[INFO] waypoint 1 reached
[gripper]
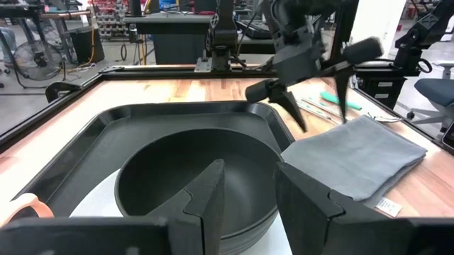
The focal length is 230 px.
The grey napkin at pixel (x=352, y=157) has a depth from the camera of 33.2 centimeters.
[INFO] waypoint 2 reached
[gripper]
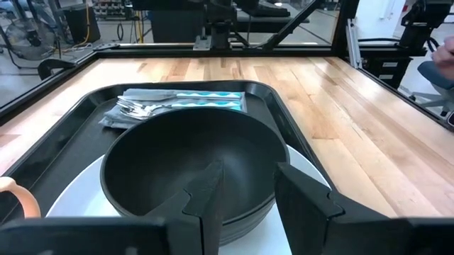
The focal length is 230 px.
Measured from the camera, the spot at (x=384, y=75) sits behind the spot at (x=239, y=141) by 47.1 centimeters.
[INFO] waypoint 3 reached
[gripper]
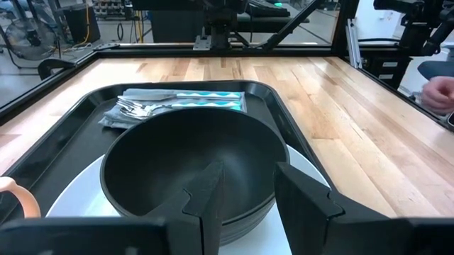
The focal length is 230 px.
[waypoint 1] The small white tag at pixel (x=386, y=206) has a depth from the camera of 27.5 centimeters.
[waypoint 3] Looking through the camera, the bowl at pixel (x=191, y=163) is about 26.2 centimeters away.
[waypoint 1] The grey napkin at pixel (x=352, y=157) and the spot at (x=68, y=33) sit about 428.2 centimeters from each other.
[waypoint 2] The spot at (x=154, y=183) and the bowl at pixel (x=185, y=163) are 4.1 centimeters apart.
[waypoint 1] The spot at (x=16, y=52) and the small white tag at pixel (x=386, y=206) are 429.3 centimeters apart.
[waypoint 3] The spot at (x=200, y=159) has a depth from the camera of 26.4 centimeters.
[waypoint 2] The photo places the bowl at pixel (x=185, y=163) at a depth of 26.0 centimeters.
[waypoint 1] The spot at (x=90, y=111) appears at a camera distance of 52.1 centimeters.
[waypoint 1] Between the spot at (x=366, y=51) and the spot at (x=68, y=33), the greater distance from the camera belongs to the spot at (x=68, y=33).
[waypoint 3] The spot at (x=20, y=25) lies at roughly 298.7 centimeters from the camera.
